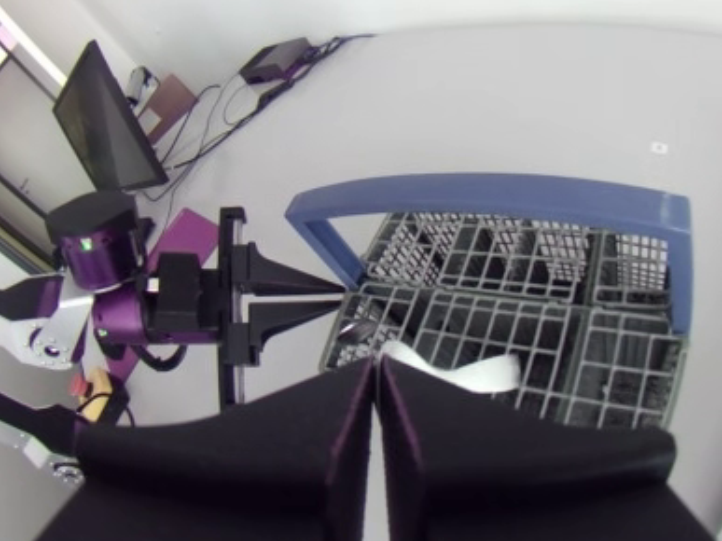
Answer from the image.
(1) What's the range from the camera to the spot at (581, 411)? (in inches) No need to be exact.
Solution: Close to 7 inches.
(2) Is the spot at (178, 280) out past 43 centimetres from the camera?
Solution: No.
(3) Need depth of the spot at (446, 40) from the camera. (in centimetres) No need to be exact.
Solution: I'd estimate 69 centimetres.
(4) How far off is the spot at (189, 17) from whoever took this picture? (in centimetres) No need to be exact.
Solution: I'd estimate 131 centimetres.
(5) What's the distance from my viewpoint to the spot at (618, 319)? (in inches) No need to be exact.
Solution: It's roughly 7 inches from the lens.
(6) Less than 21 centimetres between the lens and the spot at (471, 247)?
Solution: No.
